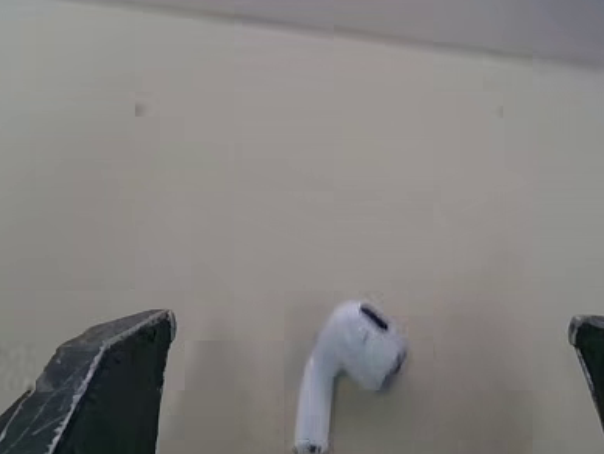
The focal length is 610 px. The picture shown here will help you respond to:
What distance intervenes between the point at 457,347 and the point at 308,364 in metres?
0.029

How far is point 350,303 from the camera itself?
4.82 inches

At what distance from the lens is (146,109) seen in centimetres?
16.8

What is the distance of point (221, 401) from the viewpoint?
112 millimetres

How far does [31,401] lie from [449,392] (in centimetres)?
7.2

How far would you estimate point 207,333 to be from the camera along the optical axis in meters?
0.121

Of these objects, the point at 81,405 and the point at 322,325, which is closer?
the point at 81,405

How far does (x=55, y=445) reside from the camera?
0.062 m

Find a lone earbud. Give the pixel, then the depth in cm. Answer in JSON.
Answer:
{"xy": [348, 367], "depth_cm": 11.4}

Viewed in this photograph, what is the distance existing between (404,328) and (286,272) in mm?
28

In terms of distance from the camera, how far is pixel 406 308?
0.122 metres

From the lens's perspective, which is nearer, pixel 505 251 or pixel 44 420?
pixel 44 420

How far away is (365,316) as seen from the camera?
0.393ft

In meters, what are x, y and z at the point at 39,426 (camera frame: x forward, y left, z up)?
(0.064, 0.028, -0.021)

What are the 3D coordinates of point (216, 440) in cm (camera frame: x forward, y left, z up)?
(10.7, 1.5, -3.8)

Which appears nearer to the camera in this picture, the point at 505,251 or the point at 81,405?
the point at 81,405

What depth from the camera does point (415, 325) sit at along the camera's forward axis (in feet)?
0.391
